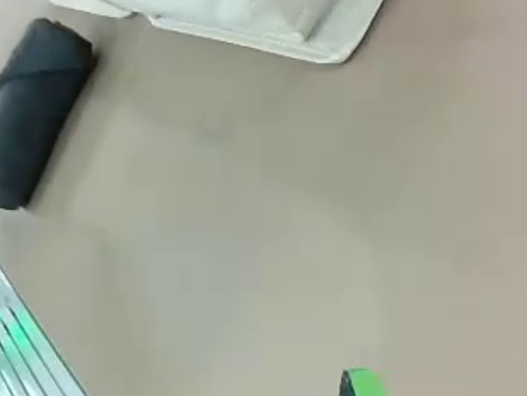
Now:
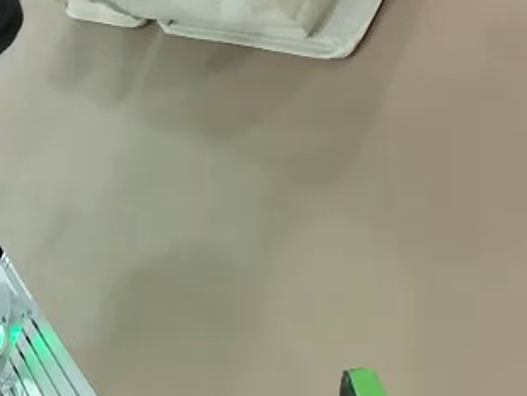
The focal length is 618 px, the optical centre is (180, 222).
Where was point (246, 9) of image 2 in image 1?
[246, 12]
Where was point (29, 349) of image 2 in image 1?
[7, 337]
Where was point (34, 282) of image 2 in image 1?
[17, 274]
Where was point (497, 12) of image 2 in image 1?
[496, 27]
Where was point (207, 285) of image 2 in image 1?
[199, 285]
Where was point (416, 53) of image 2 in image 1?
[414, 63]
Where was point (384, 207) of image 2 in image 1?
[380, 215]
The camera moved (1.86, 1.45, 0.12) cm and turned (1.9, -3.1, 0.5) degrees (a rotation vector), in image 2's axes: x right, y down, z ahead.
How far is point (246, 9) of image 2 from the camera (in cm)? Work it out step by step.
In image 1: (246, 12)
Lens distortion: too large to triangulate
Estimated depth ≈ 38.1 cm
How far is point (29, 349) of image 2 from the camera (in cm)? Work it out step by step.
In image 1: (7, 337)
Lens distortion: too large to triangulate
Estimated depth ≈ 97.4 cm
